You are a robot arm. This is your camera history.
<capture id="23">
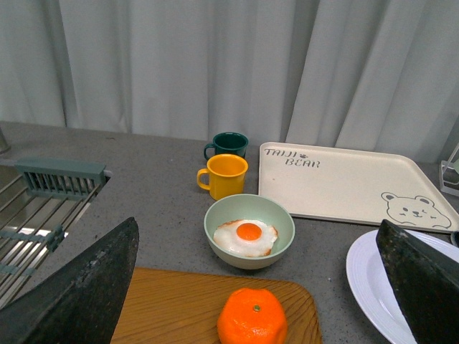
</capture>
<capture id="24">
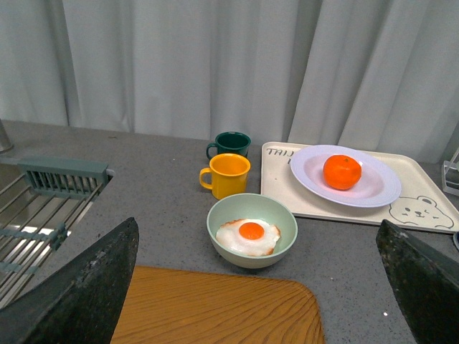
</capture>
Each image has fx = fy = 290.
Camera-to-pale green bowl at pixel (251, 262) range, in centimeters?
The pale green bowl at pixel (251, 262) appears at a camera distance of 37.8 centimetres.
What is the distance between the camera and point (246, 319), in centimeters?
Looking through the camera, point (246, 319) is about 34.7 centimetres away.
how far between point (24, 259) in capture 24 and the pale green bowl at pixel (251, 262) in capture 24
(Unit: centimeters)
The 3D distance between point (24, 259) in capture 24 and the pale green bowl at pixel (251, 262) in capture 24 comes to 38.0 centimetres.
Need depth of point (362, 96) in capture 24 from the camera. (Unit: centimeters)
Seen from the camera, point (362, 96) in capture 24 lies at a depth of 64.2 centimetres.
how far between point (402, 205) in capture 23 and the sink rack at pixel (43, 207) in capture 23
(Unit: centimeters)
The vector from point (402, 205) in capture 23 to the sink rack at pixel (43, 207) in capture 23 has a length of 75.1 centimetres.
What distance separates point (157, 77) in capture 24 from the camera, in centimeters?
Point (157, 77) in capture 24 has a depth from the camera of 68.6 centimetres.
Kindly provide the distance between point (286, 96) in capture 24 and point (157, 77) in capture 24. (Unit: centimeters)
The Euclidean distance from point (286, 96) in capture 24 to point (157, 77) in capture 24 measures 31.0 centimetres.
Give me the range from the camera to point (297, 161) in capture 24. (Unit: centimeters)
The estimated depth of point (297, 161) in capture 24 from the camera is 64.5 centimetres.
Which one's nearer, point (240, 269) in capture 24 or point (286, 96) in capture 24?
Comparing how far point (240, 269) in capture 24 and point (286, 96) in capture 24 are from the camera, the nearer is point (240, 269) in capture 24.
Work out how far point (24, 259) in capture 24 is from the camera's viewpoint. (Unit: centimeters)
The range from the camera to point (24, 259) in capture 24 is 46.8 centimetres.
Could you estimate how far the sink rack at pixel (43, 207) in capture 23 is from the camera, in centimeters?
Measured from the camera, the sink rack at pixel (43, 207) in capture 23 is 60.9 centimetres away.
